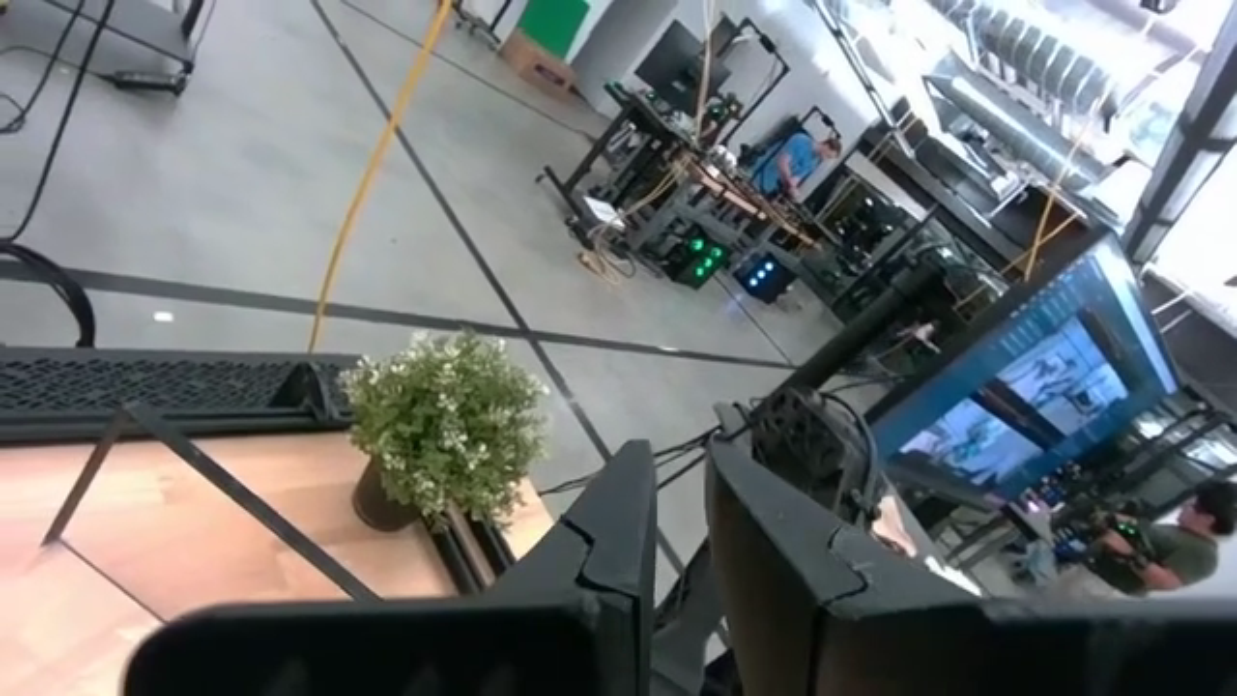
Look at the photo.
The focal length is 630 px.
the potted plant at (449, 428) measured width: 0.168 m.
